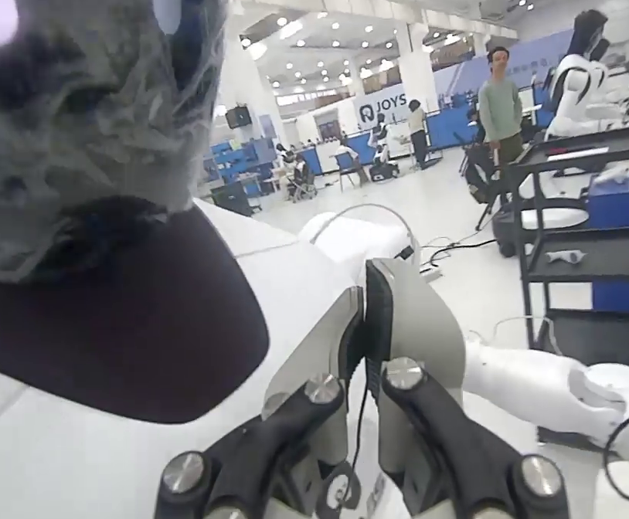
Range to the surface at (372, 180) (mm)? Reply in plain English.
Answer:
The camera is separated from the surface at (372, 180) by 5701 millimetres.
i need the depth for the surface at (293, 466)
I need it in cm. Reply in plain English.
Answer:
The surface at (293, 466) is at a depth of 7.5 centimetres.
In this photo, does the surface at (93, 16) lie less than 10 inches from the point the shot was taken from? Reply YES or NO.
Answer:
YES
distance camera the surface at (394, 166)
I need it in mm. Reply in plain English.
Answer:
The camera sees the surface at (394, 166) at a depth of 5621 millimetres.
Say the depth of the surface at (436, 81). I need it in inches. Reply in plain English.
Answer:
The surface at (436, 81) lies at roughly 225.9 inches from the camera.
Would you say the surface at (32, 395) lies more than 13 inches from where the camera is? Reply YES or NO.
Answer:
NO
